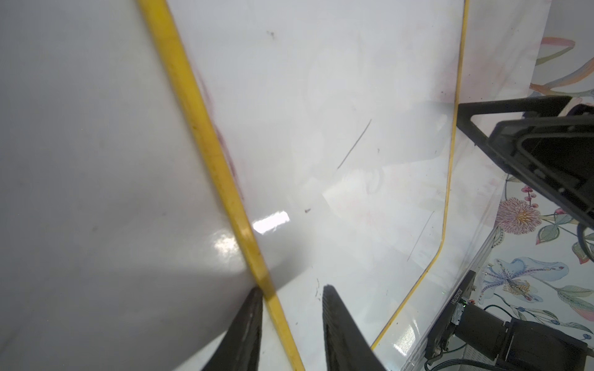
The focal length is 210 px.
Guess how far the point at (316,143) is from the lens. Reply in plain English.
Seen from the camera, the point at (316,143) lies at a depth of 3.7 inches.
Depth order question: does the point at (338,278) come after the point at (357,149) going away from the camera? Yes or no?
Yes
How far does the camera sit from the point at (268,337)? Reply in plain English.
The distance between the lens and the point at (268,337) is 4.2 inches.
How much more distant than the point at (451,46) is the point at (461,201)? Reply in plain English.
Behind the point at (451,46), at a greater camera distance, sits the point at (461,201), by 5.1 inches.
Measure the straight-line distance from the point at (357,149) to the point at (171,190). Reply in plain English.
From the point at (357,149) to the point at (171,190) it is 3.5 inches.
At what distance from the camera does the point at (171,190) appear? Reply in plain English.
The point at (171,190) is at a depth of 2.5 inches.
